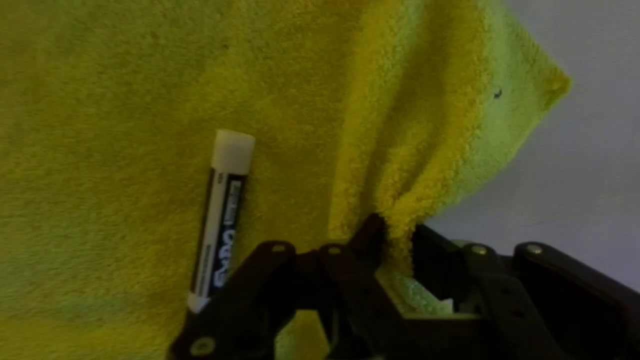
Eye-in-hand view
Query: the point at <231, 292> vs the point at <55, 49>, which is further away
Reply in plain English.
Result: The point at <55, 49> is the farther one.
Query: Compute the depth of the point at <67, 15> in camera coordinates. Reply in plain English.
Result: The camera is 177 millimetres from the point at <67, 15>.
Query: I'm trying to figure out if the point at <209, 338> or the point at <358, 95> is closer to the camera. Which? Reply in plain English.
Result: the point at <209, 338>
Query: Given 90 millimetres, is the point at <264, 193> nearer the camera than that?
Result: no
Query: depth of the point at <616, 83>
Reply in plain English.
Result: I'd say 184 millimetres.
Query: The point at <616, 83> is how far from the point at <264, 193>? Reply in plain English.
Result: It comes to 186 millimetres.
